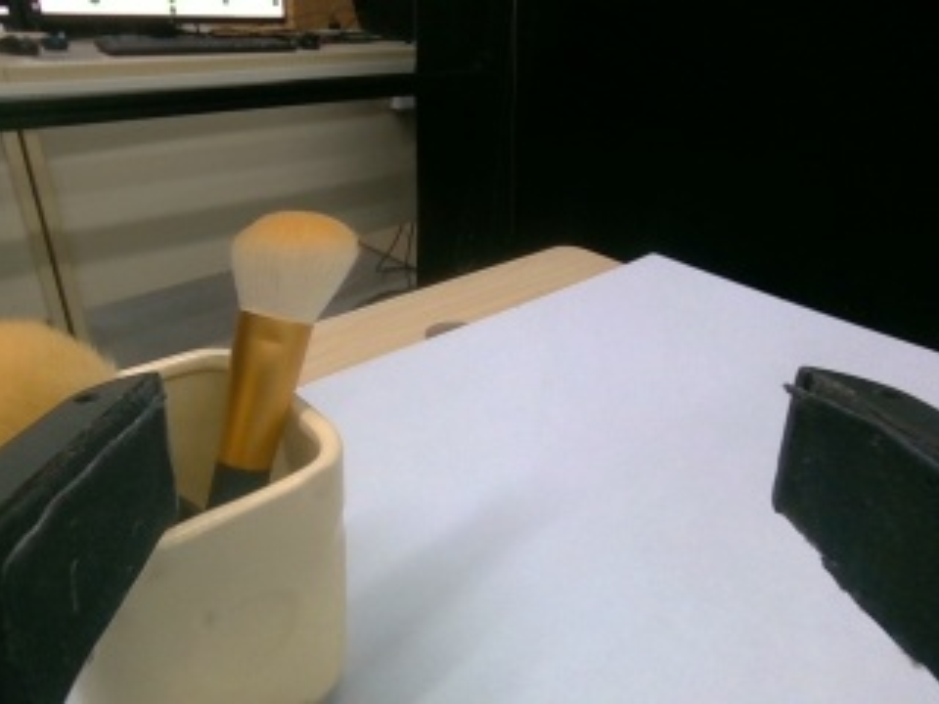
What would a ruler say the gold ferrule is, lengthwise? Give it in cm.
4.4 centimeters
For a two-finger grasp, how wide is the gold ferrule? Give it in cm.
1.8 centimeters
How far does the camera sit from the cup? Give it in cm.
17.0 centimeters
